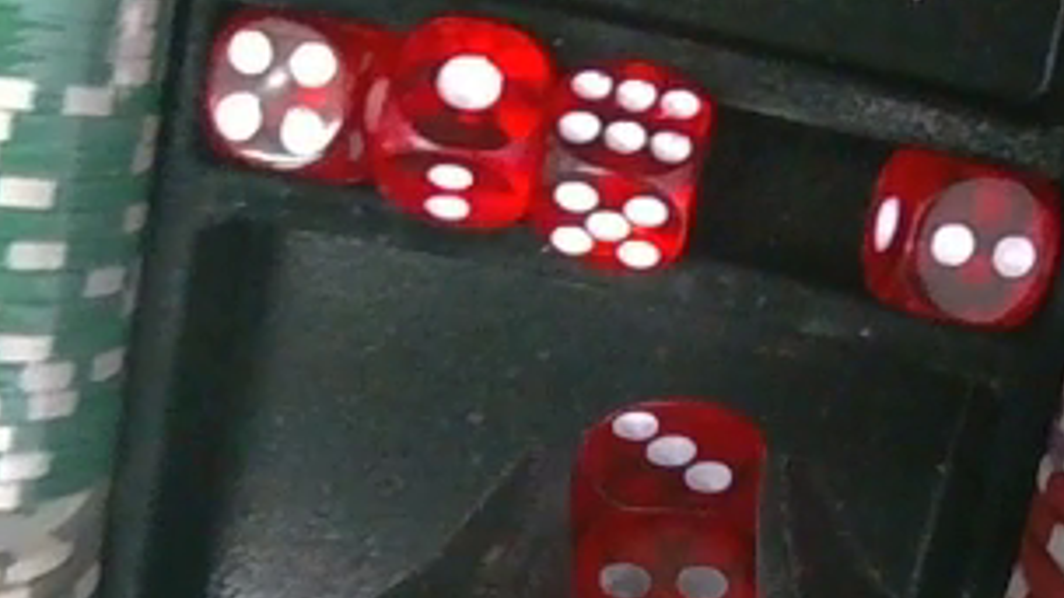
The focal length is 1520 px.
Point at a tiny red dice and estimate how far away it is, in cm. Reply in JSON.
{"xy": [960, 243], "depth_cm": 16.8}
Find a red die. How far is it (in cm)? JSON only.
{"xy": [670, 452], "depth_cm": 15.2}
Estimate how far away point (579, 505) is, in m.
0.141
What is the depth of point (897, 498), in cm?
19.2
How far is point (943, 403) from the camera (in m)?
0.189
